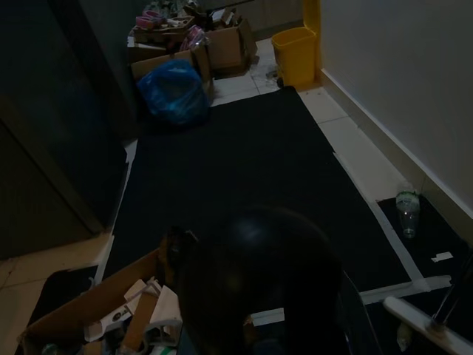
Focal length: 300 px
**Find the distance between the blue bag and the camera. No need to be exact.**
About 1.5 metres

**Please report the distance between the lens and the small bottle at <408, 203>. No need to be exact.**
About 0.9 metres

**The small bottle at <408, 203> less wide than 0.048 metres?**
No

